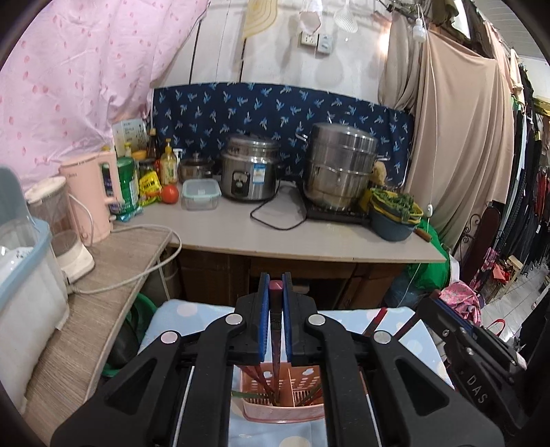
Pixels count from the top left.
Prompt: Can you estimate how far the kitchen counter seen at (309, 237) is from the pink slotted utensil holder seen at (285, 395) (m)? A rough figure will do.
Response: 0.54

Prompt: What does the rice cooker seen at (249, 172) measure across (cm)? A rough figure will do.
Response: 22

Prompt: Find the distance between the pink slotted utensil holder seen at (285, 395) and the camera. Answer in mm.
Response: 211

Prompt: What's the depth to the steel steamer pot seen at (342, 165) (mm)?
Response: 721

